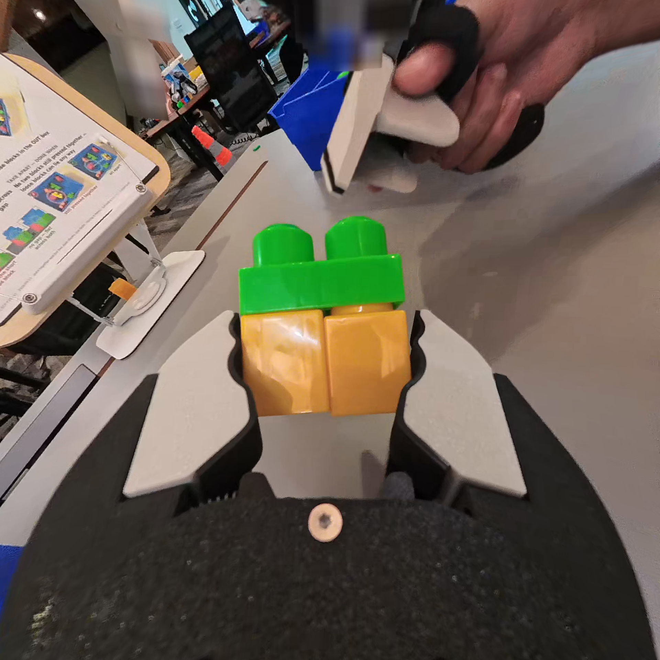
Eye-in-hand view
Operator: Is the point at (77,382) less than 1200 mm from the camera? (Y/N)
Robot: Y
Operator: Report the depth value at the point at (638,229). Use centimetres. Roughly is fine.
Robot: 18 cm
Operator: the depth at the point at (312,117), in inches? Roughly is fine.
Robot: 15 in
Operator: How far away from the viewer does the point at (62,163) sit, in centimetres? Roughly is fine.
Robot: 36 cm
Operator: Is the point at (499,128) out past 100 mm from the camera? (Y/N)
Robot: Y
